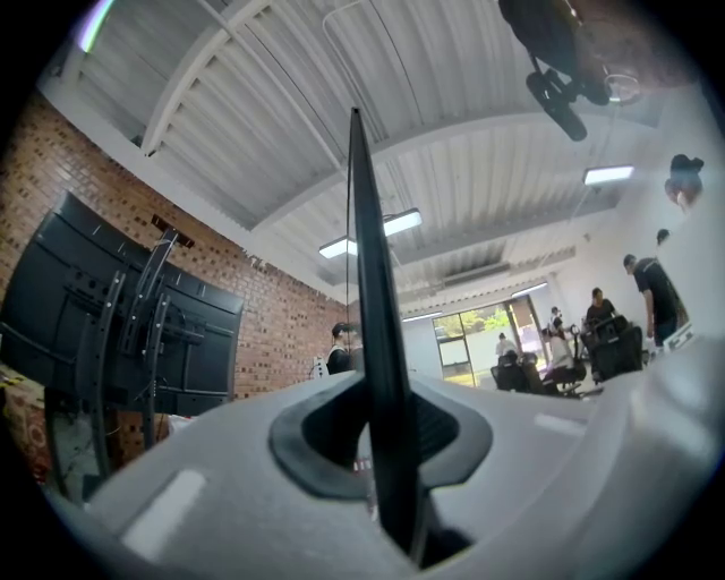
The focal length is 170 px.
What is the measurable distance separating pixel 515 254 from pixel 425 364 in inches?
104.74

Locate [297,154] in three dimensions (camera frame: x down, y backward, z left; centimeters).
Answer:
(-104.6, -107.4, 51.8)

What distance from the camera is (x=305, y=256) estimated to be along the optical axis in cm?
218.0

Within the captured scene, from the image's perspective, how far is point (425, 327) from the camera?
3.471 m

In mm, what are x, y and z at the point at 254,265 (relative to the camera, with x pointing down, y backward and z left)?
(-253, -1641, 1177)

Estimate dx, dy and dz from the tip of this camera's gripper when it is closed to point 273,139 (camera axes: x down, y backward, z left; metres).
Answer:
(-1.157, -0.822, 0.676)

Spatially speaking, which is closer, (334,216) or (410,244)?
(334,216)

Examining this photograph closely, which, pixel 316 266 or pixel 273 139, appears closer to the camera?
pixel 273 139

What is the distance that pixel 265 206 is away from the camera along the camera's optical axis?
4.781ft

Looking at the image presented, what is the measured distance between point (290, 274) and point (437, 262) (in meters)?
2.028

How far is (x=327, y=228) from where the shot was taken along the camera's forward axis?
5.905 ft

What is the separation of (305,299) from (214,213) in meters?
1.428

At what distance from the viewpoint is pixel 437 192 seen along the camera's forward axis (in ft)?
4.775

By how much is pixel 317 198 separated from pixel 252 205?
67.5 cm

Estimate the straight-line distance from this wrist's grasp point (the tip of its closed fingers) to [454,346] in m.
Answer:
3.729

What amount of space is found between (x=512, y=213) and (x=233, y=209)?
3161mm

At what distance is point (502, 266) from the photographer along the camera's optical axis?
7.470 ft

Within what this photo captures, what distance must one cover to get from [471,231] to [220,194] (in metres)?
2.848

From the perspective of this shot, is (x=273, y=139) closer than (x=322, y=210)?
Yes

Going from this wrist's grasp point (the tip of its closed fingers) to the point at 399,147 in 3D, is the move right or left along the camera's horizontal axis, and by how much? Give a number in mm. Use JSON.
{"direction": "right", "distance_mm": 245}

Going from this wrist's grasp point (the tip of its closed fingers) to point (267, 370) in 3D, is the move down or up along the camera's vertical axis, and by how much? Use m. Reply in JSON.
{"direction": "down", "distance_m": 0.744}

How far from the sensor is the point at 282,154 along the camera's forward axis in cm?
105.0

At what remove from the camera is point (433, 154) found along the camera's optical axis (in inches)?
44.39

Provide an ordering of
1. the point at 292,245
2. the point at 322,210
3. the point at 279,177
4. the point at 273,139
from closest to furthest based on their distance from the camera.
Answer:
the point at 273,139 < the point at 279,177 < the point at 322,210 < the point at 292,245

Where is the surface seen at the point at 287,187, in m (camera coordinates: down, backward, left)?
(-0.910, -1.320, 0.687)

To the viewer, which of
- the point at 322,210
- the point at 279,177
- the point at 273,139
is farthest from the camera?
the point at 322,210

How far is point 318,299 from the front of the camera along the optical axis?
238.2cm
